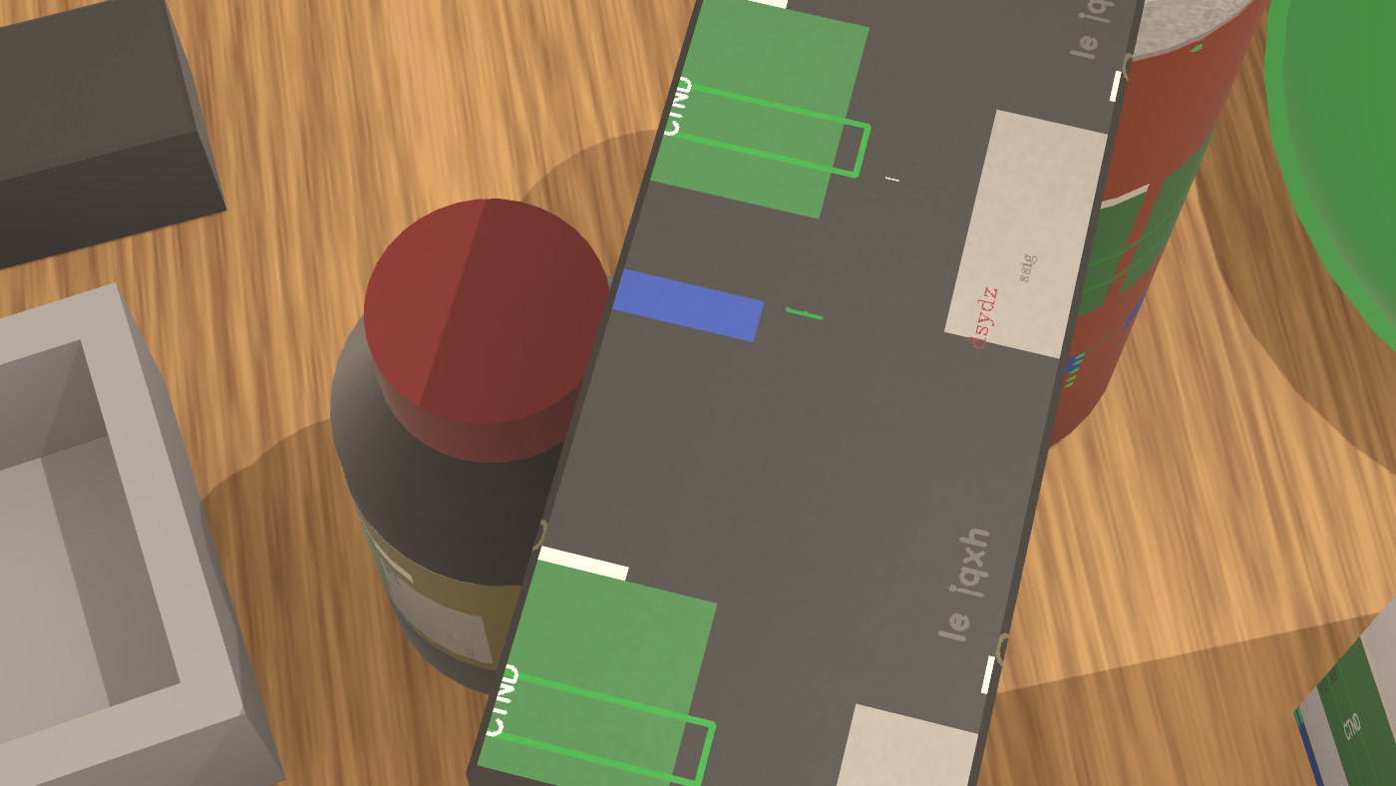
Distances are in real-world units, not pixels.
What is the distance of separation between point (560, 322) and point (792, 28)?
0.07 m

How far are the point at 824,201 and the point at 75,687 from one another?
0.631ft

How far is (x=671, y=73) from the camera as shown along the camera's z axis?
415 millimetres

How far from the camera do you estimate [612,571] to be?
0.21 metres

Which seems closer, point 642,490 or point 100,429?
point 642,490

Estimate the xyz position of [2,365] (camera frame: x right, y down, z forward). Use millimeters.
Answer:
(-101, -4, 353)

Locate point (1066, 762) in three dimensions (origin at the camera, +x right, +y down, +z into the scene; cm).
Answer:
(5.6, 5.6, 37.0)

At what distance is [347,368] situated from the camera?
31.8cm

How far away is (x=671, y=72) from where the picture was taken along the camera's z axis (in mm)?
416

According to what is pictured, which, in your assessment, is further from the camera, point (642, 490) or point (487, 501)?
point (487, 501)

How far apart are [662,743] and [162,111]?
0.21 m

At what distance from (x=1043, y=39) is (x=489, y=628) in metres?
0.14

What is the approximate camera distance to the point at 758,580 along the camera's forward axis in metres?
0.21

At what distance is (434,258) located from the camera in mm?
298

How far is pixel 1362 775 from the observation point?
0.35 metres

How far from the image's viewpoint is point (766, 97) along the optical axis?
22.6cm
